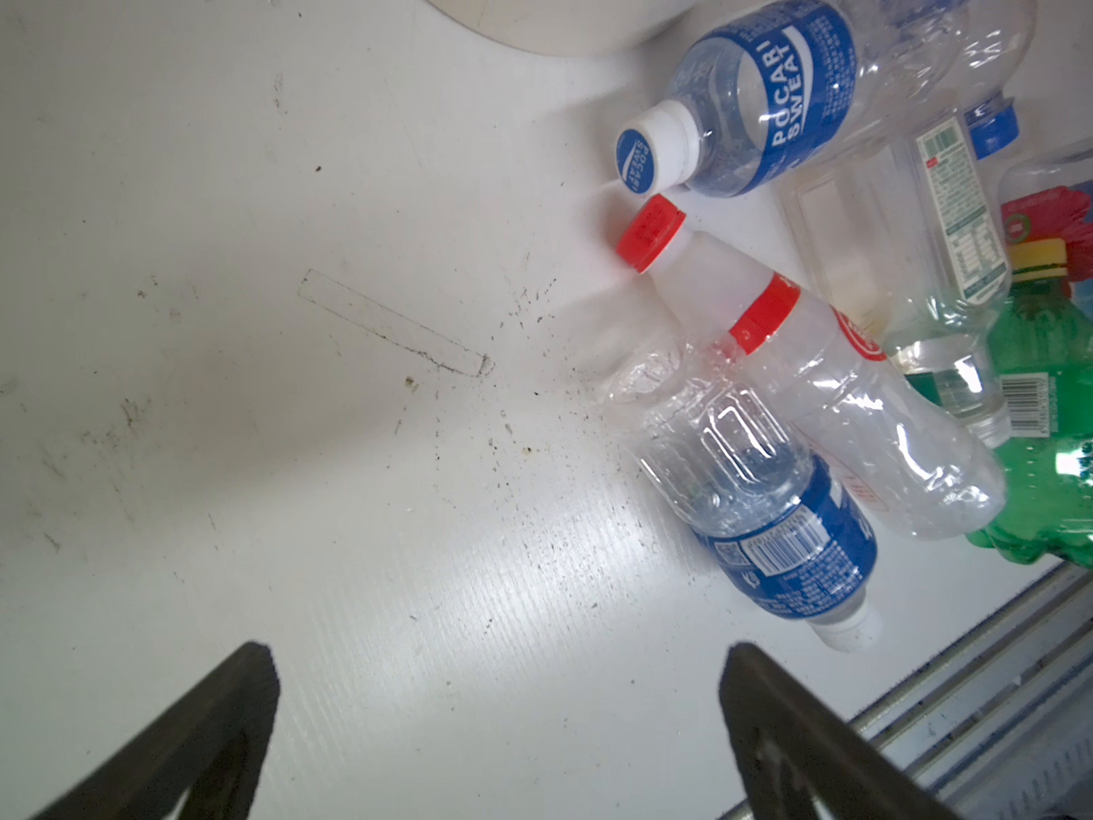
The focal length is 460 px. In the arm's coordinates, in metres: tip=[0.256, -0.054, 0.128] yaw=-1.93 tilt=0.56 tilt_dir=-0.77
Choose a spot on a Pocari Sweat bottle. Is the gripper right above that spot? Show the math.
Pocari Sweat bottle: at (762, 105)
Spot straight below the gripper: (439, 537)
Offset right in the image ≈ 0.117 m
Offset up in the image ≈ 0.161 m
Image right, in the arm's axes = (cos(yaw), sin(yaw)) = (cos(-1.93), sin(-1.93)) = (-0.352, -0.936)
Image up, in the arm's axes = (-sin(yaw), cos(yaw)) = (0.936, -0.352)
Move = offset right × image right + offset up × image up = 0.117 × (-0.352, -0.936) + 0.161 × (0.936, -0.352) = (0.110, -0.166) m
Goal = tip + move = (0.256, -0.054) + (0.110, -0.166) = (0.366, -0.220) m
Length of the move = √(0.110² + (-0.166)²) = 0.199 m
Lined up (within 0.02 m)? 0.199 ≥ 0.02, so no
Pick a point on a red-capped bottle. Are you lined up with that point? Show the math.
Red-capped bottle: at (704, 277)
Spot straight below the gripper: (439, 537)
Offset right in the image ≈ 0.112 m
Offset up in the image ≈ 0.107 m
Image right, in the arm's axes = (cos(yaw), sin(yaw)) = (cos(-1.93), sin(-1.93)) = (-0.352, -0.936)
Image up, in the arm's axes = (-sin(yaw), cos(yaw)) = (0.936, -0.352)
Move = offset right × image right + offset up × image up = 0.112 × (-0.352, -0.936) + 0.107 × (0.936, -0.352) = (0.061, -0.142) m
Goal = tip + move = (0.256, -0.054) + (0.061, -0.142) = (0.317, -0.196) m
Length of the move = √(0.061² + (-0.142)²) = 0.155 m
Lined up (within 0.02 m)? 0.155 ≥ 0.02, so no
